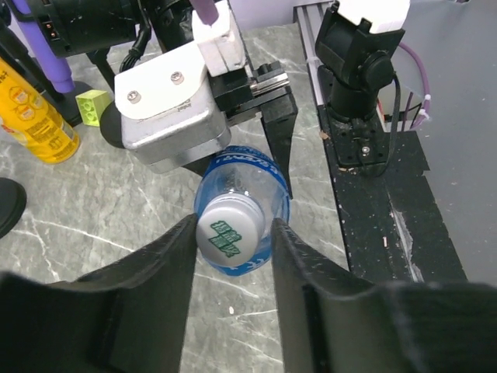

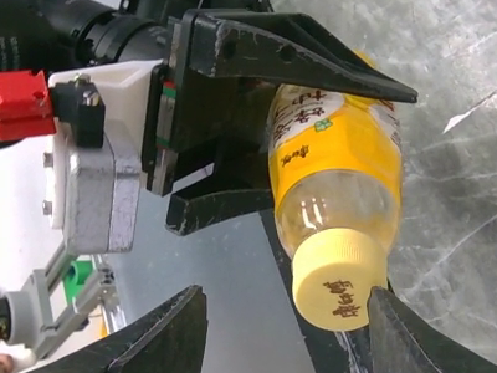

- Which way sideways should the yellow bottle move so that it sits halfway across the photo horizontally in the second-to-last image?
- right
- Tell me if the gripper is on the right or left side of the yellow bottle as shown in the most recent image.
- left
